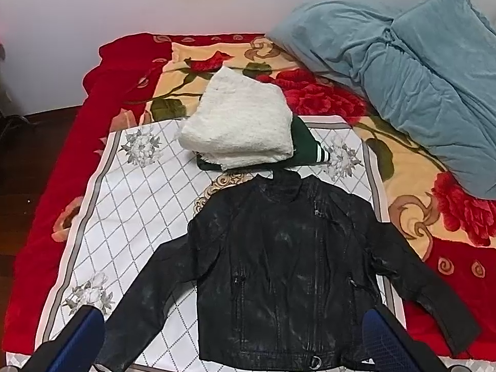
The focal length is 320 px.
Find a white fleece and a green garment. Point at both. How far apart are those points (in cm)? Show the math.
White fleece: pixel (239, 123), depth: about 77.0 cm
Green garment: pixel (307, 153), depth: about 88.9 cm
Gap across the image: about 20.9 cm
Depth gap = 88.9 - 77.0 = 11.9 cm
Total distance = sqrt(gap across the image^2 + depth gap^2) = sqrt(20.9^2 + 11.9^2) = 24.1 cm
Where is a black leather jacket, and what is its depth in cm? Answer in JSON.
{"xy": [285, 257], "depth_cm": 72.3}
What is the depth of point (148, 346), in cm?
62.5
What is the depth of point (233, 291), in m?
0.686
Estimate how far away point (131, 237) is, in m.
0.804
